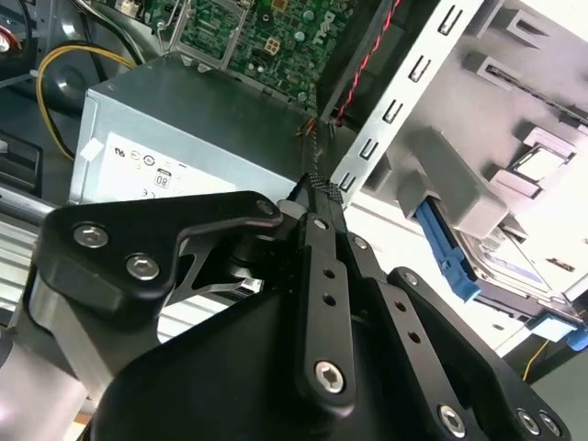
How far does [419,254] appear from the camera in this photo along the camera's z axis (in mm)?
440

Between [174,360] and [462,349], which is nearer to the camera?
[174,360]

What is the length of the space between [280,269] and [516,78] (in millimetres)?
300

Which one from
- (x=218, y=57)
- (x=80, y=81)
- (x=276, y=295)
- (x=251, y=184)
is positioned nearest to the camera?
(x=276, y=295)

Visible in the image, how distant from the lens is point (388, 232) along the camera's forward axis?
425 millimetres

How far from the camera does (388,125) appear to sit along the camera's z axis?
0.181 meters

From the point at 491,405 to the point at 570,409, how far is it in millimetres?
2133

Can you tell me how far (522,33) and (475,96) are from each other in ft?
0.197

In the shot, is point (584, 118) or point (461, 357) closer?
point (461, 357)

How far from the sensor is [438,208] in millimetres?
337

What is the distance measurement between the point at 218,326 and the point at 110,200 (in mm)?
189

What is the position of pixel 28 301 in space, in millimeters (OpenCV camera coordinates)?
(-57, 18, 78)

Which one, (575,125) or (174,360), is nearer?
(174,360)

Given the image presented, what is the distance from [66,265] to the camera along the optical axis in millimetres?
66

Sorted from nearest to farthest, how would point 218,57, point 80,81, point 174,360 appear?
1. point 174,360
2. point 218,57
3. point 80,81

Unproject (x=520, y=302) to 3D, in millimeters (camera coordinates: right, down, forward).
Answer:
(168, 62, 265)

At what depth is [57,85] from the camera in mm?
337

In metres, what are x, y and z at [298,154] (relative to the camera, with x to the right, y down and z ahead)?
(0.004, -0.044, 0.251)

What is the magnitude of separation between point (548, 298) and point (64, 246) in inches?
12.66

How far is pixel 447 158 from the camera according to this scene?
0.978 ft

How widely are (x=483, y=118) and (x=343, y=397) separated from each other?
0.353m

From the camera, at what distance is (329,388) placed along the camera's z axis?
0.062m

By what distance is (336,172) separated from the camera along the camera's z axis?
200mm
